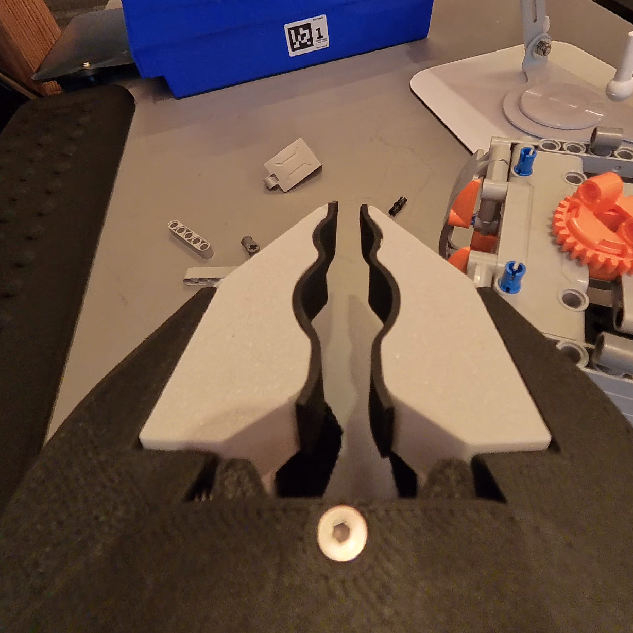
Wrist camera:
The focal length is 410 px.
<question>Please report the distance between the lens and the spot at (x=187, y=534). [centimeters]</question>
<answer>Somewhere near 5.6cm.</answer>
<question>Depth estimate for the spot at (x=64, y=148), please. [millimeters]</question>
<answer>The spot at (x=64, y=148) sits about 312mm away.</answer>
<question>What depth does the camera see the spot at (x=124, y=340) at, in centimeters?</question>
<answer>About 23.8cm from the camera.</answer>
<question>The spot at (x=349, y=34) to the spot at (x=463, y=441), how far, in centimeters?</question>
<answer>Approximately 41.4cm.</answer>
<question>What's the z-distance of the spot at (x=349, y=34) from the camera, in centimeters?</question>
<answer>The depth is 35.8cm.</answer>
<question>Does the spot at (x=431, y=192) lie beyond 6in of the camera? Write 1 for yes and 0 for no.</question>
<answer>1</answer>
